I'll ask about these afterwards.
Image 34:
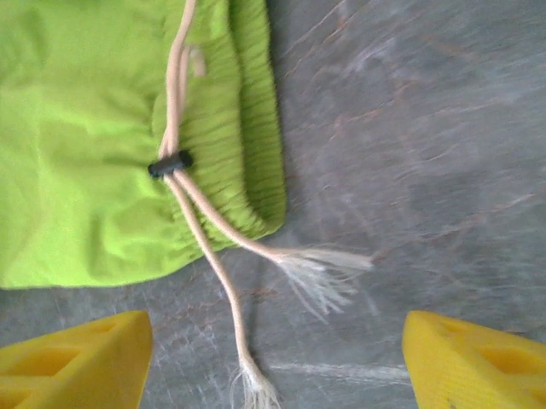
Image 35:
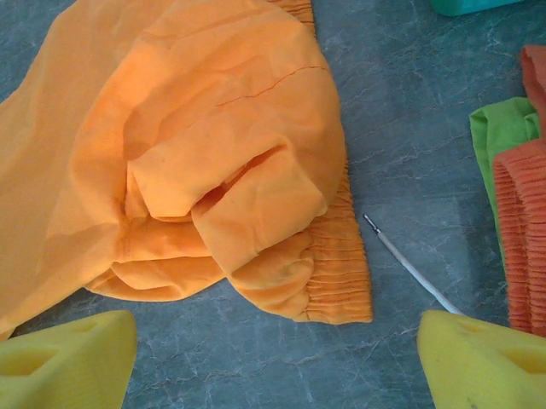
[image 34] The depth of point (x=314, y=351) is 17.4 cm.
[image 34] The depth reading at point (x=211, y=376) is 20.3 cm.
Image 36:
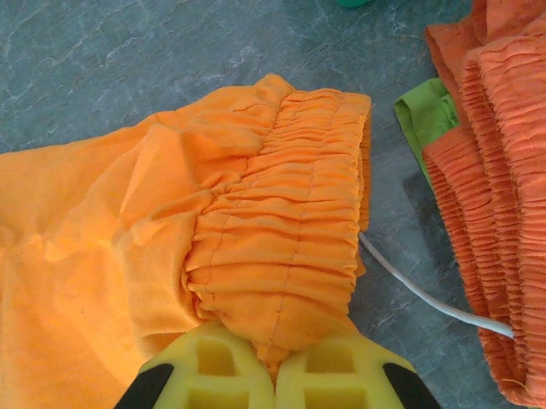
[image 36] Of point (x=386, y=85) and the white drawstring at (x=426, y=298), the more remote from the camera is point (x=386, y=85).
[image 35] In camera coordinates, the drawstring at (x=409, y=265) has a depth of 22.3 cm.
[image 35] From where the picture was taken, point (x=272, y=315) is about 24.5 cm away.
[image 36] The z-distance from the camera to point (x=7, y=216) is 28.4 cm.
